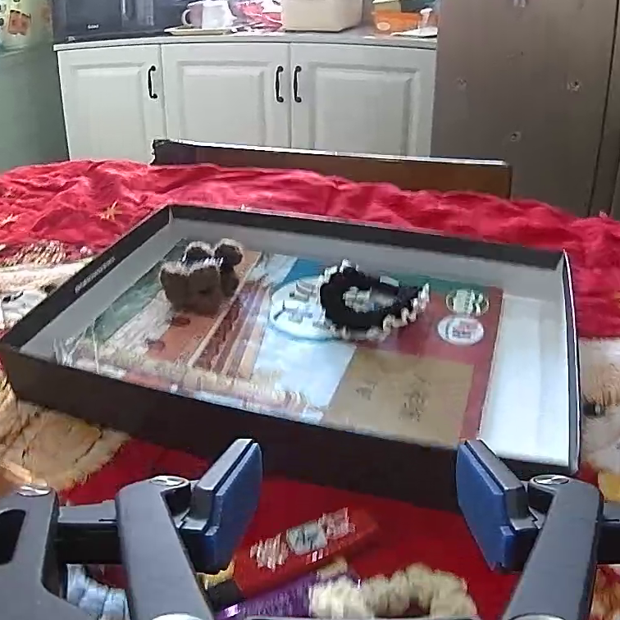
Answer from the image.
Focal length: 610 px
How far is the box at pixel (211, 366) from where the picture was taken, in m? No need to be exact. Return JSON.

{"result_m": 0.36}

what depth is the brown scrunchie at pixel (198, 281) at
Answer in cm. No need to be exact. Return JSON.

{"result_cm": 39}

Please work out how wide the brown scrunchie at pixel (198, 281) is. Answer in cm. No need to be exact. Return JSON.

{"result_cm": 6}

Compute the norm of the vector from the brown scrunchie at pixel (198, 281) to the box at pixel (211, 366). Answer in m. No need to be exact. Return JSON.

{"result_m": 0.07}

